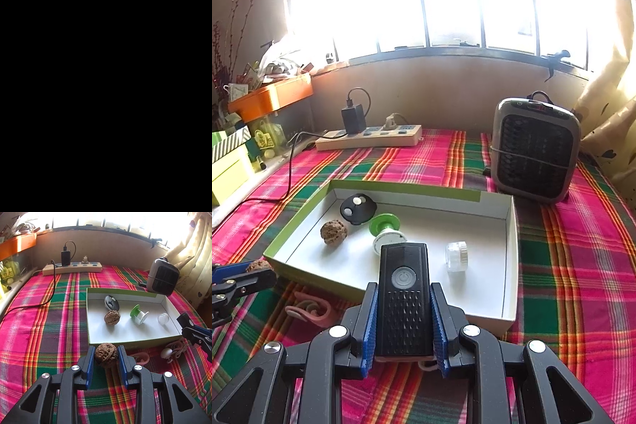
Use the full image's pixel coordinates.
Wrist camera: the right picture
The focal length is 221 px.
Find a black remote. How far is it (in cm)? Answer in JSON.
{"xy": [404, 298], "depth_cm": 10.7}
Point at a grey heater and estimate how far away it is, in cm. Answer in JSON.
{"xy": [533, 151], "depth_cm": 21.8}
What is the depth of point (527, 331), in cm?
15.0
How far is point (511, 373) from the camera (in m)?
0.06
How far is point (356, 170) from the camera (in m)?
0.38
